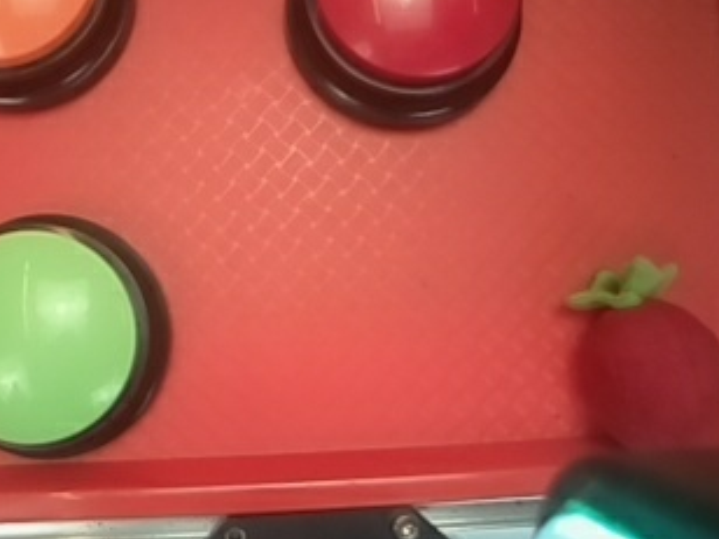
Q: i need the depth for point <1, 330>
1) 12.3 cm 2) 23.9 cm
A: 2)
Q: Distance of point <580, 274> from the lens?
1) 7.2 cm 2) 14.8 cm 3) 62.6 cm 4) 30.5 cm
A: 4)
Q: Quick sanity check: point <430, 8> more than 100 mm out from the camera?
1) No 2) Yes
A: 2)
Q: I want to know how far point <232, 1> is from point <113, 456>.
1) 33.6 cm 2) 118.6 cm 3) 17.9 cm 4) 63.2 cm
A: 3)
